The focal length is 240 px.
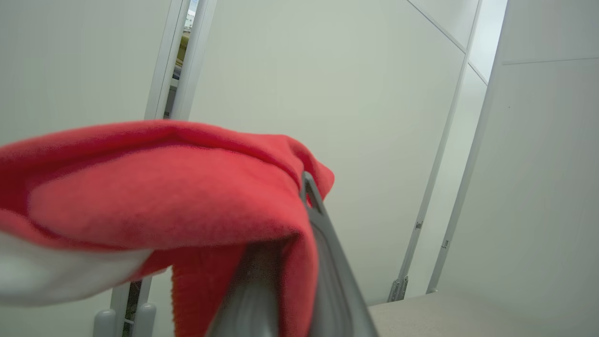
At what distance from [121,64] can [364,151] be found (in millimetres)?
686

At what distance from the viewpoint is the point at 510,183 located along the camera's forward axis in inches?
30.77

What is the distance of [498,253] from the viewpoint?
0.784 metres

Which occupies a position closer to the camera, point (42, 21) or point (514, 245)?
point (42, 21)

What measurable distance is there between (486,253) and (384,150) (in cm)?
51.1

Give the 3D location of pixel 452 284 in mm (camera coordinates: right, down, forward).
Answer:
(581, 444, 879)

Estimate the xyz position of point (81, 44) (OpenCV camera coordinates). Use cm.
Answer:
(-37.3, -21.3, 37.2)

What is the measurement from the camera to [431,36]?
0.853 meters

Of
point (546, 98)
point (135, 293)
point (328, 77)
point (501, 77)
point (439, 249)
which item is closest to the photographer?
point (135, 293)

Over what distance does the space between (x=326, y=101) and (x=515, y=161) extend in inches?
27.10

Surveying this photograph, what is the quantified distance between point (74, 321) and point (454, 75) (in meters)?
1.440

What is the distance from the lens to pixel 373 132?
2.620 ft

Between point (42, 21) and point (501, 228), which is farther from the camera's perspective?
point (501, 228)

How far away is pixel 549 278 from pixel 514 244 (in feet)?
0.413

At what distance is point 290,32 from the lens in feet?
1.863

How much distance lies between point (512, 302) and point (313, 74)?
964mm

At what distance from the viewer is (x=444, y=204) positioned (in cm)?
97.2

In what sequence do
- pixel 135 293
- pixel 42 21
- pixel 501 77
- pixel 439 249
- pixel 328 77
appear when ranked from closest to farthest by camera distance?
1. pixel 42 21
2. pixel 135 293
3. pixel 328 77
4. pixel 501 77
5. pixel 439 249

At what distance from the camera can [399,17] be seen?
748 mm

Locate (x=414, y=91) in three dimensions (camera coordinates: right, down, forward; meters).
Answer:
(0.425, -0.287, 0.866)

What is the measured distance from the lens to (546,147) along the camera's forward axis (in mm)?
711

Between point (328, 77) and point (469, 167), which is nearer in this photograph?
point (328, 77)

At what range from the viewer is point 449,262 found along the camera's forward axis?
0.905 meters
